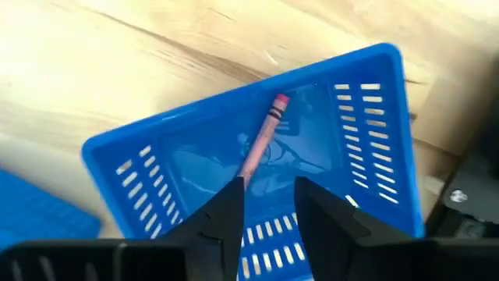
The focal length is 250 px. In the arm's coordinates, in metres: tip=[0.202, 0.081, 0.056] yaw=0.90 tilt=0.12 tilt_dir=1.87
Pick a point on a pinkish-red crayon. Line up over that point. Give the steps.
Pinkish-red crayon: pixel (261, 142)
Where the gripper would land: (259, 146)
Gap right in the image ≈ 0.001 m
Gap up in the image ≈ 0.003 m
Image right, in the arm's axes = (cos(yaw), sin(yaw)) = (cos(0.90), sin(0.90)) = (0.622, 0.783)
Image up, in the arm's axes = (-sin(yaw), cos(yaw)) = (-0.783, 0.622)
Move = gap right × image right + gap up × image up = 0.001 × (0.622, 0.783) + 0.003 × (-0.783, 0.622) = (-0.002, 0.003) m
Goal = tip + move = (0.202, 0.081) + (-0.002, 0.003) = (0.200, 0.084) m
Length of the move = √((-0.002)² + 0.003²) = 0.004 m
Lined up before moving (within 0.02 m)? 0.004 < 0.02, so yes
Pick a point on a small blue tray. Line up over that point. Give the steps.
Small blue tray: pixel (374, 148)
Where the gripper would land: (259, 146)
Gap right in the image ≈ 0.063 m
Gap up in the image ≈ 0.006 m
Image right, in the arm's axes = (cos(yaw), sin(yaw)) = (cos(0.90), sin(0.90)) = (0.622, 0.783)
Image up, in the arm's axes = (-sin(yaw), cos(yaw)) = (-0.783, 0.622)
Move = gap right × image right + gap up × image up = 0.063 × (0.622, 0.783) + 0.006 × (-0.783, 0.622) = (0.034, 0.053) m
Goal = tip + move = (0.202, 0.081) + (0.034, 0.053) = (0.236, 0.134) m
Length of the move = √(0.034² + 0.053²) = 0.063 m
Lined up before moving (within 0.02 m)? 0.063 ≥ 0.02, so no
